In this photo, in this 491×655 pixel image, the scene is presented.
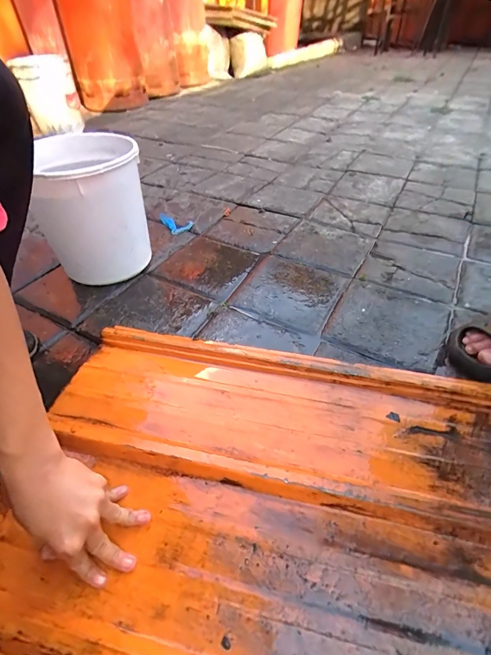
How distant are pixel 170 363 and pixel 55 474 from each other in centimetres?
25.4

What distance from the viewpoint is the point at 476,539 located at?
369 mm

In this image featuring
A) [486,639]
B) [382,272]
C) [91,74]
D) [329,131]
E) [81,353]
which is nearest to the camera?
[486,639]

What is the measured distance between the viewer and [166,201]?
111.3 cm

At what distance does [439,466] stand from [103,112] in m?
2.56

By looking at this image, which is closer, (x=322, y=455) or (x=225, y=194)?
(x=322, y=455)

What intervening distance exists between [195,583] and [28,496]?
19.4 centimetres

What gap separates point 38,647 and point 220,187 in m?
1.14

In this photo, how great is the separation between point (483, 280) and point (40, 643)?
94.8 cm

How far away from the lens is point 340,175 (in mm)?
1296

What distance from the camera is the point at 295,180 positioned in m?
1.33

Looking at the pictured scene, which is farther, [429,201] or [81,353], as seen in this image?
[429,201]

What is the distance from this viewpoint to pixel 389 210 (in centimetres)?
105.5

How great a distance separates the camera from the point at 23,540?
38.8 cm

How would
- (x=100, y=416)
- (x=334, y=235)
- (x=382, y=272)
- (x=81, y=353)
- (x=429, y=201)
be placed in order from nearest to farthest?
(x=100, y=416), (x=81, y=353), (x=382, y=272), (x=334, y=235), (x=429, y=201)

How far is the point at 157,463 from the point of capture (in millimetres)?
432

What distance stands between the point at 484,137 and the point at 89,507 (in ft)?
7.16

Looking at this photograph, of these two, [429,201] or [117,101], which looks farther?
[117,101]

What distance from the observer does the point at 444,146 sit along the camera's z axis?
151.3 centimetres

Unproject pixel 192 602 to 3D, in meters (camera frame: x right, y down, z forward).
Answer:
(-0.055, 0.285, 0.346)

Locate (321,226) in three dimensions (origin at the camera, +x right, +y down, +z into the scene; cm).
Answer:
(21.6, -28.5, 94.5)

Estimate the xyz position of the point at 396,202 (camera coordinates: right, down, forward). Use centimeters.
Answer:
(49.2, -40.7, 108.6)

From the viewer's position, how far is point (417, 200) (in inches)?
43.20
